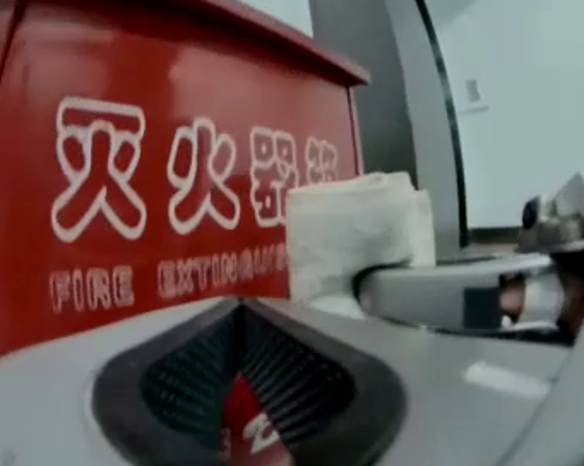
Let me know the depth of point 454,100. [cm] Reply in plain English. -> Measured from the camera, point 454,100 is 236.1 centimetres away.
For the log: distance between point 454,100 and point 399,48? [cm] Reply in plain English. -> A straight line from point 454,100 to point 399,48 would be 264.8 centimetres long.
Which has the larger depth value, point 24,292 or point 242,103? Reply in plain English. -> When point 24,292 and point 242,103 are compared by camera distance, the farther is point 242,103.
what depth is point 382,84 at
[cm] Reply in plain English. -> In camera coordinates, point 382,84 has a depth of 44.9 centimetres.
